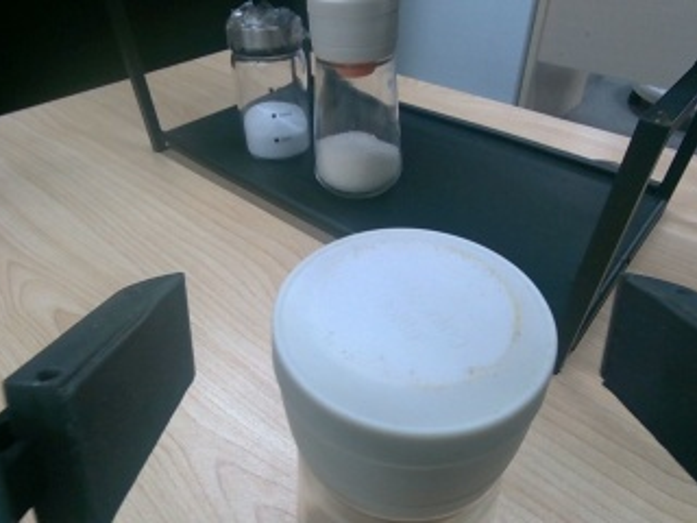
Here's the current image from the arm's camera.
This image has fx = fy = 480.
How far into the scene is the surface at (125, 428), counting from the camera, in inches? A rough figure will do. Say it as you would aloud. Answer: Three inches.
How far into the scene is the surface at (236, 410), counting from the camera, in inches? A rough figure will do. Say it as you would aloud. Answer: Ten inches.
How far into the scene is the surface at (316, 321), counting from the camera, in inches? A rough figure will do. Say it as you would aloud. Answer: Four inches.
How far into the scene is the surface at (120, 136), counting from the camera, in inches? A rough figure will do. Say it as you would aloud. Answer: Twenty-one inches.
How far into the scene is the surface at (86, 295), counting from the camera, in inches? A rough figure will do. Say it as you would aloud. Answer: Thirteen inches.
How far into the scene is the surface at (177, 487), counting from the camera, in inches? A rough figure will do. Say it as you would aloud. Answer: Nine inches.
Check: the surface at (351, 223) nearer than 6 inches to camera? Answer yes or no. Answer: No.
